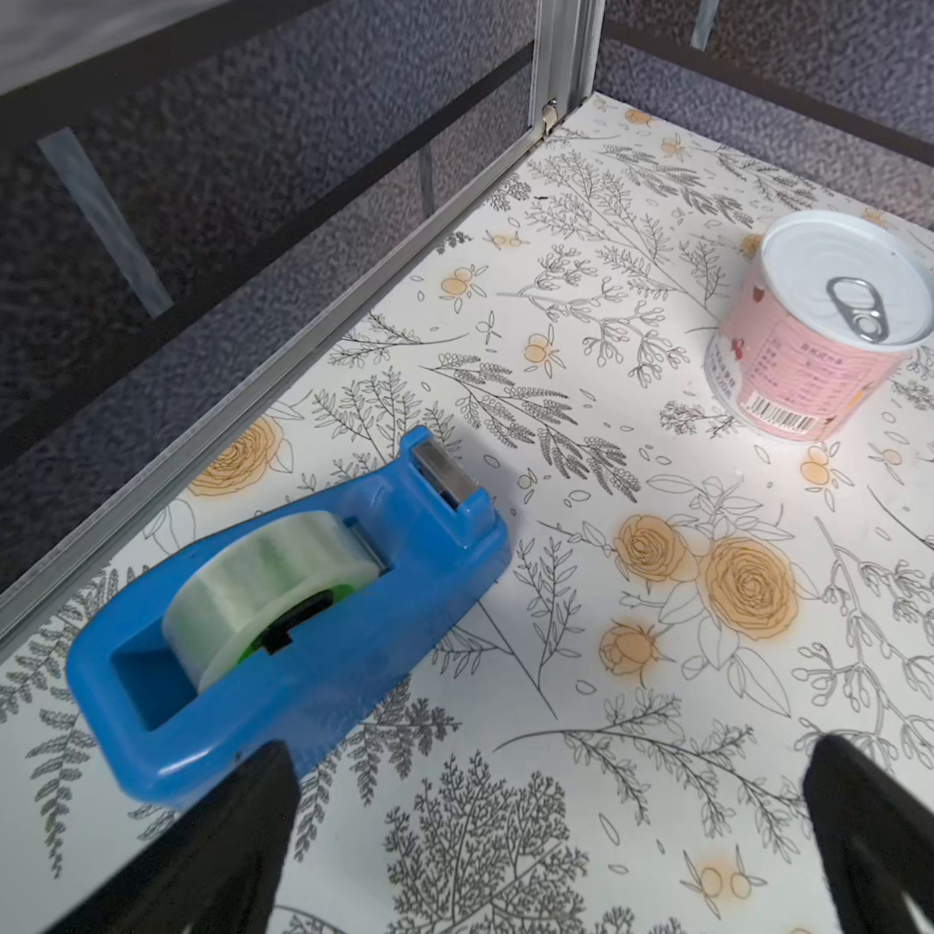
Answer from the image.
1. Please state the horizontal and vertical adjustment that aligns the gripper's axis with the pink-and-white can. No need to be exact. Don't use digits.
right: eleven centimetres, then up: five centimetres
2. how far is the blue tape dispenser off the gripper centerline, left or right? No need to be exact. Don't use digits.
left: seven centimetres
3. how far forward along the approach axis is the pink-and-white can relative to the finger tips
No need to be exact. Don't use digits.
fifteen centimetres
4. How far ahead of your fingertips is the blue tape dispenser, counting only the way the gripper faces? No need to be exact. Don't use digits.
four centimetres
